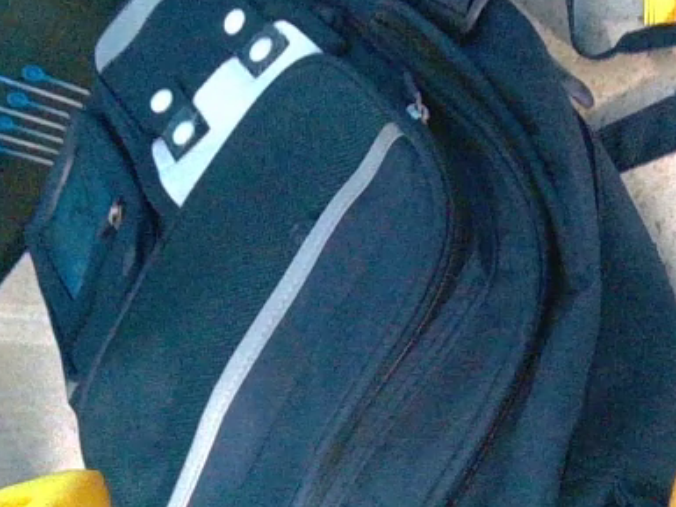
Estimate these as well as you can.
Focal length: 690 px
Prompt: How far back from the lens is the backpack at pixel (341, 314) (centimeters)? Write "missing" for anything that's not in the picture.
Response: 24.5

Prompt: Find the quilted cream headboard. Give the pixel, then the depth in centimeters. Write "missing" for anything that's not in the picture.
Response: missing

